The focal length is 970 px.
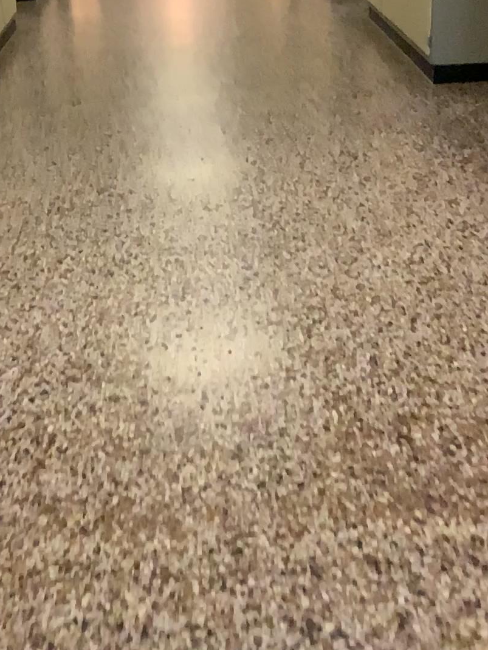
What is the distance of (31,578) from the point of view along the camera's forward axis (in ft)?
6.78

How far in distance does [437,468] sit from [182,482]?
0.60m

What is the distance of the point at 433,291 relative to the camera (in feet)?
10.3

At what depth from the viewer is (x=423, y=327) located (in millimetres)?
2934

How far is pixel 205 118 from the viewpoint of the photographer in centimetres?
488

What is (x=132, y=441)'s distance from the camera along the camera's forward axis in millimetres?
2508

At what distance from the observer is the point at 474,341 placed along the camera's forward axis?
9.36 feet

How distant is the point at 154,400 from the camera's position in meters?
2.68

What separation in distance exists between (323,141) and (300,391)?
211 cm

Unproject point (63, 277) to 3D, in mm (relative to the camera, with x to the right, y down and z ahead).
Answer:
(-635, -166, 3375)

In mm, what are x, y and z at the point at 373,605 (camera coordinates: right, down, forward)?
(252, 548, 1971)

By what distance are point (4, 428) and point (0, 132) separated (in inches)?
106

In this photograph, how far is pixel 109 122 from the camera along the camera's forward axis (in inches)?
192

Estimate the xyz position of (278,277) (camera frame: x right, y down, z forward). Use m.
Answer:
(0.11, -0.16, 3.29)

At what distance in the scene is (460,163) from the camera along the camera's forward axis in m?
4.15
